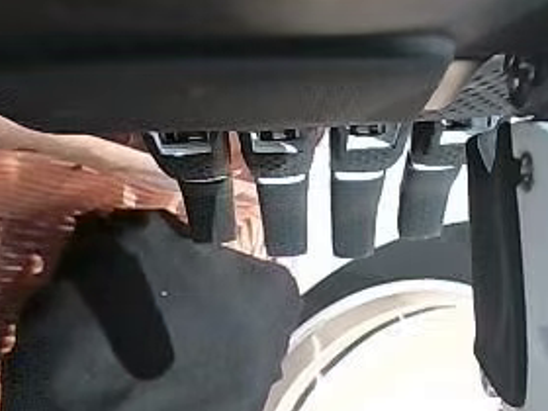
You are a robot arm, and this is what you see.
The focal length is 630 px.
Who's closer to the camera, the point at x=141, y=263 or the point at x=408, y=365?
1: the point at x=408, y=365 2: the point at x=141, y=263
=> 2
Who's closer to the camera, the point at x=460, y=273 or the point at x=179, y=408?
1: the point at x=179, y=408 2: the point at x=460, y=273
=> 1
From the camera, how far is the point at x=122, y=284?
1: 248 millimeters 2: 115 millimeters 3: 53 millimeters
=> 1
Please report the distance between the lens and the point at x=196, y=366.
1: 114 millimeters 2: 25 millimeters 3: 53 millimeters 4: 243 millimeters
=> 4
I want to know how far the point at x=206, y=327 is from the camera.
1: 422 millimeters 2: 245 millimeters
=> 2
